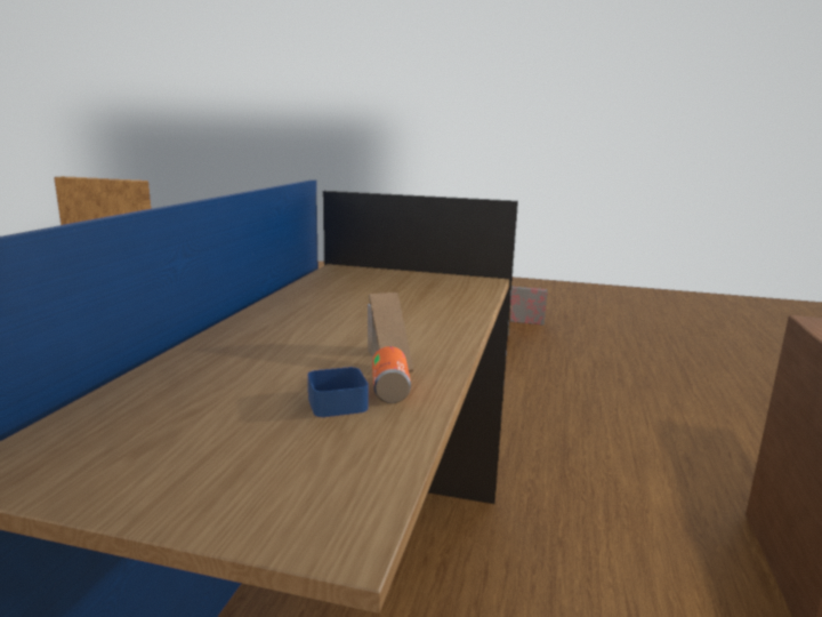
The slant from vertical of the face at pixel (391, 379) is 0°.
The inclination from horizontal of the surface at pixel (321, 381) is 90°.
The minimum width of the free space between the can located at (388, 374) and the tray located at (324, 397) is 0.5 inches.
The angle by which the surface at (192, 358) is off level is 0°.
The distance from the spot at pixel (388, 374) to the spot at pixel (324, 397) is 4.7 inches.
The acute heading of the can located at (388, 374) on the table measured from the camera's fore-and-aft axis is 6°.
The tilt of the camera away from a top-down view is 73°.
